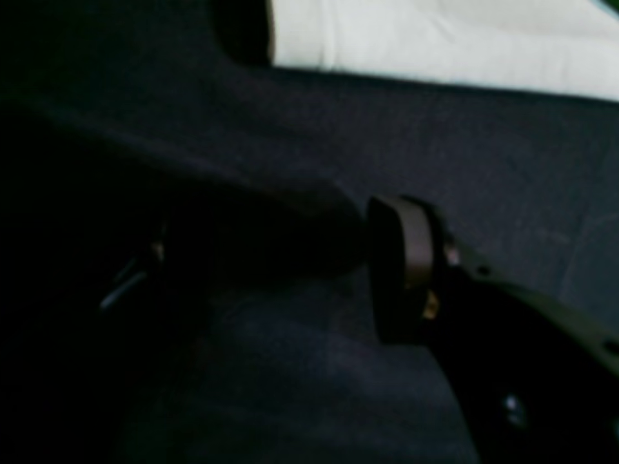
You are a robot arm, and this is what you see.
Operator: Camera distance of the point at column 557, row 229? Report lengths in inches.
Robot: 6.4 inches
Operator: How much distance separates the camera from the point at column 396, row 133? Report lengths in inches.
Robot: 5.2 inches
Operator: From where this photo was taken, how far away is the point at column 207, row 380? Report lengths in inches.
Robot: 5.0 inches
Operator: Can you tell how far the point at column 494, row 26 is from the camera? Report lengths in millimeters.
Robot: 137 millimeters
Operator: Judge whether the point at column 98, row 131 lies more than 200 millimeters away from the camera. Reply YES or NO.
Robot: NO
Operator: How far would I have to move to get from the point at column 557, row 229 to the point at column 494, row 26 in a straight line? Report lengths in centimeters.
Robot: 9.2 centimeters
